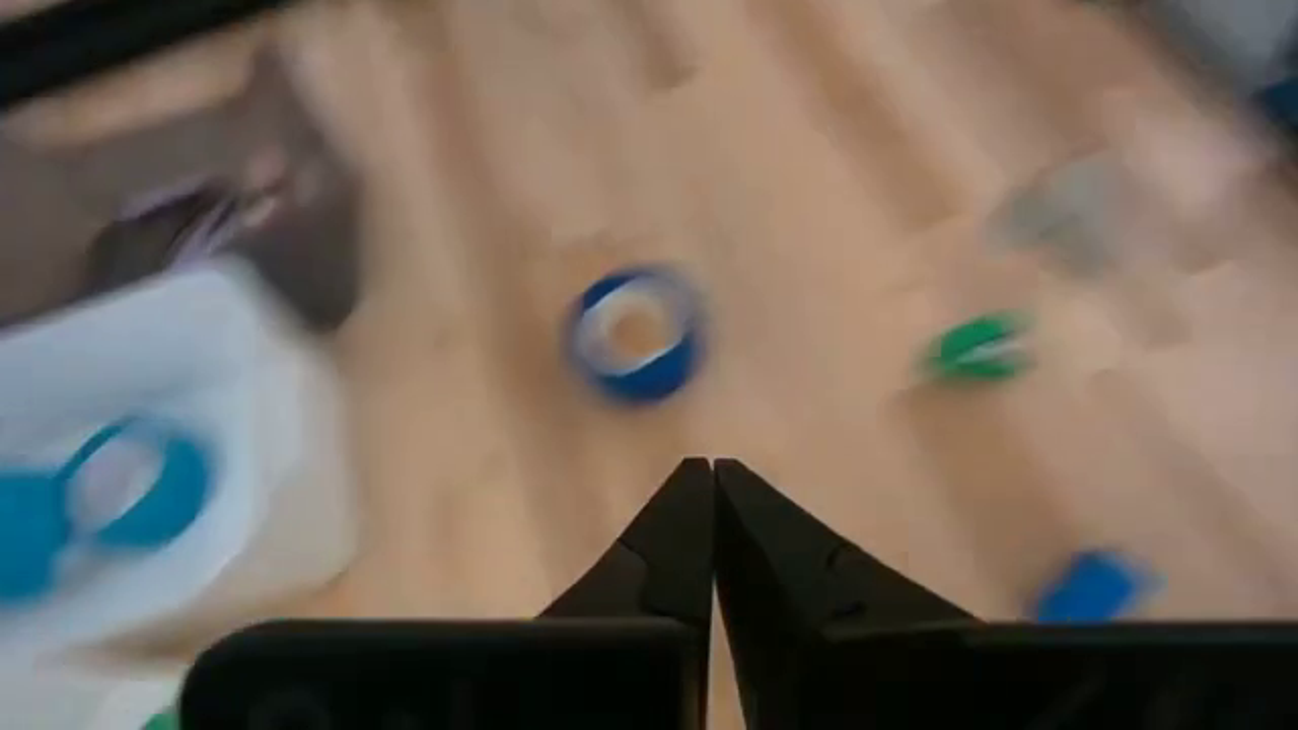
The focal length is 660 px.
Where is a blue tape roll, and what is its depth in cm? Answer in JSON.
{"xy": [641, 378], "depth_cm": 29.7}
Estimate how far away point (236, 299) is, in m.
0.284
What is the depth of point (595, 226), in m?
0.361
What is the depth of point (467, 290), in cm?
35.6
